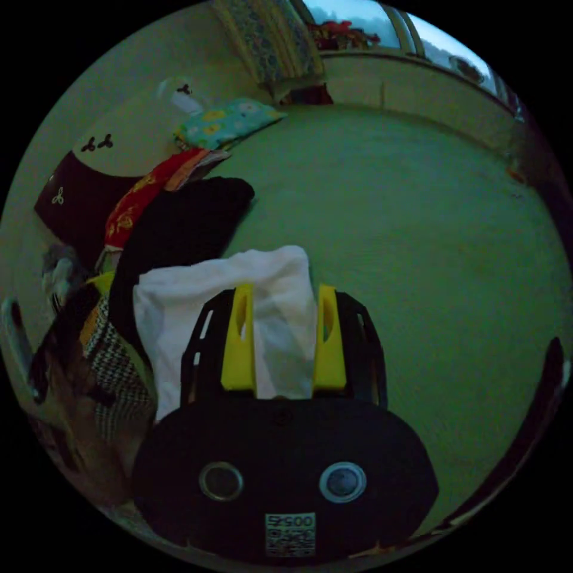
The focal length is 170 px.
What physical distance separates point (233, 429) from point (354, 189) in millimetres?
380

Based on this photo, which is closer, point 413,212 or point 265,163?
point 413,212

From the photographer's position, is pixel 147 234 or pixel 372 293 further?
pixel 147 234

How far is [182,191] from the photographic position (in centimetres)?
32.3

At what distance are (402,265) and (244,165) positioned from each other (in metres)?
0.585

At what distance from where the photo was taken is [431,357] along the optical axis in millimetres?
151

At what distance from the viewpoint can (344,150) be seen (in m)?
0.374

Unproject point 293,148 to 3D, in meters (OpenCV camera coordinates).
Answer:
(0.021, -0.489, 0.451)

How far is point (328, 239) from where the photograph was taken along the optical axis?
25.4 centimetres

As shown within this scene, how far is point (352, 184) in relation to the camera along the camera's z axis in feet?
0.970

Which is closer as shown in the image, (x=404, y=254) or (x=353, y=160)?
(x=404, y=254)

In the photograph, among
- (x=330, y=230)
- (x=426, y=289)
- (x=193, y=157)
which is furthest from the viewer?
(x=193, y=157)

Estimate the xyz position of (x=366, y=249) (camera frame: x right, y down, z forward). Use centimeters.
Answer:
(11.7, -6.2, 22.9)

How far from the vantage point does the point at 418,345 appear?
0.161 metres

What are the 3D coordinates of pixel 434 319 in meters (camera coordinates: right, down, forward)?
(0.189, 0.036, 0.167)

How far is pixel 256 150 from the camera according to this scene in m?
0.534

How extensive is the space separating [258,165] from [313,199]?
0.310 m

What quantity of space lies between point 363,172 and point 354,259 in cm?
25.6

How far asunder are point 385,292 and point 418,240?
4.47 inches

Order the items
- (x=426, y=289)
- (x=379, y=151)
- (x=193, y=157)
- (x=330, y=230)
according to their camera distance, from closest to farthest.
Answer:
(x=426, y=289)
(x=330, y=230)
(x=379, y=151)
(x=193, y=157)

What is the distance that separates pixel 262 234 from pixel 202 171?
56.3cm

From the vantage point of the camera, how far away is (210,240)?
296 millimetres

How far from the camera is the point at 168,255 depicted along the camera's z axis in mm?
288
